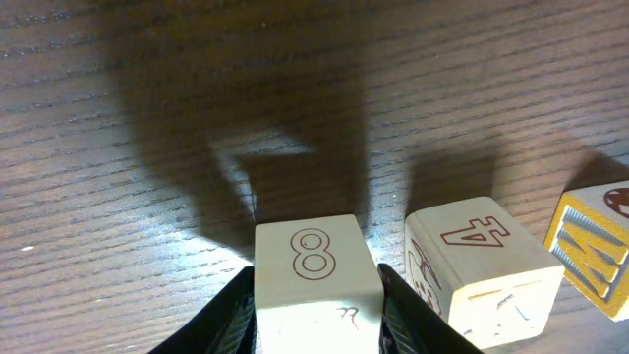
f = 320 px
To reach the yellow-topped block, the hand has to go right.
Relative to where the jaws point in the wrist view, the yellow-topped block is 0.4 inches up.
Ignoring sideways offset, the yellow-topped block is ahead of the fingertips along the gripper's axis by 0.5 inches.
